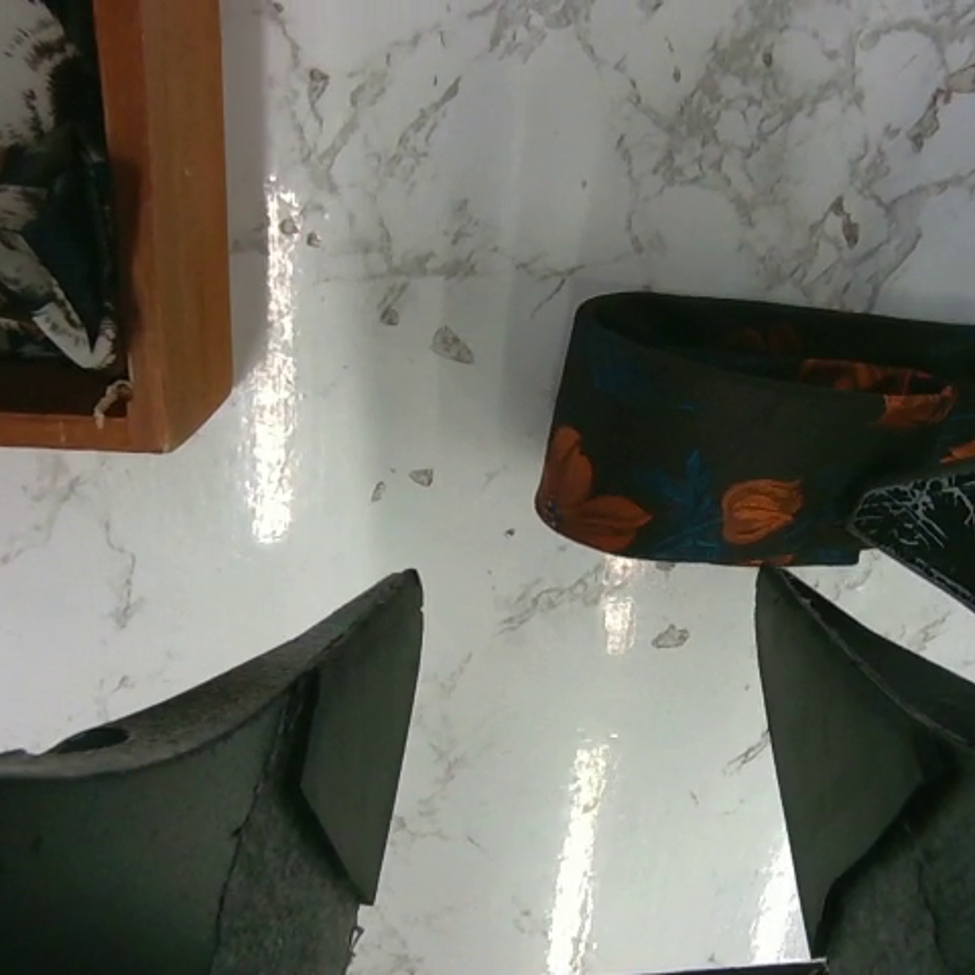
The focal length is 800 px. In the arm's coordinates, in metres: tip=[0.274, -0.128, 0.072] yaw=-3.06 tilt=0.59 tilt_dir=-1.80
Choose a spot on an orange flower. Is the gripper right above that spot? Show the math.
Orange flower: at (606, 523)
Going straight down, the gripper lands at: (562, 534)
Offset right in the image ≈ 0.008 m
Offset up in the image ≈ 0.003 m
Image right, in the arm's axes = (cos(yaw), sin(yaw)) = (cos(-3.06), sin(-3.06)) = (-0.997, -0.082)
Image up, in the arm's axes = (-sin(yaw), cos(yaw)) = (0.082, -0.997)
Move = offset right · image right + offset up · image up = 0.008 · (-0.997, -0.082) + 0.003 · (0.082, -0.997) = (-0.008, -0.004) m
Goal = tip + move = (0.274, -0.128) + (-0.008, -0.004) = (0.266, -0.132) m
Distance to move = √((-0.008)² + (-0.004)²) = 0.009 m
Lined up (within 0.02 m)? 0.009 < 0.02, so yes
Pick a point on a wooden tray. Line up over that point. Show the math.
Wooden tray: at (159, 45)
Going straight down, the gripper lands at: (562, 534)
Offset right in the image ≈ -0.065 m
Offset up in the image ≈ 0.092 m
Image right, in the arm's axes = (cos(yaw), sin(yaw)) = (cos(-3.06), sin(-3.06)) = (-0.997, -0.082)
Image up, in the arm's axes = (-sin(yaw), cos(yaw)) = (0.082, -0.997)
Move = offset right · image right + offset up · image up = -0.065 · (-0.997, -0.082) + 0.092 · (0.082, -0.997) = (0.072, -0.086) m
Goal = tip + move = (0.274, -0.128) + (0.072, -0.086) = (0.346, -0.214) m
Distance to move = √(0.072² + (-0.086)²) = 0.112 m
Lined up before the move (within 0.02 m)? 0.112 ≥ 0.02, so no
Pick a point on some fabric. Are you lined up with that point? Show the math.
Fabric: at (722, 435)
Going straight down, the gripper lands at: (562, 534)
Offset right in the image ≈ 0.031 m
Offset up in the image ≈ 0.024 m
Image right, in the arm's axes = (cos(yaw), sin(yaw)) = (cos(-3.06), sin(-3.06)) = (-0.997, -0.082)
Image up, in the arm's axes = (-sin(yaw), cos(yaw)) = (0.082, -0.997)
Move = offset right · image right + offset up · image up = 0.031 · (-0.997, -0.082) + 0.024 · (0.082, -0.997) = (-0.029, -0.026) m
Goal = tip + move = (0.274, -0.128) + (-0.029, -0.026) = (0.245, -0.154) m
Distance to move = √((-0.029)² + (-0.026)²) = 0.039 m
Lined up (within 0.02 m)? 0.039 ≥ 0.02, so no
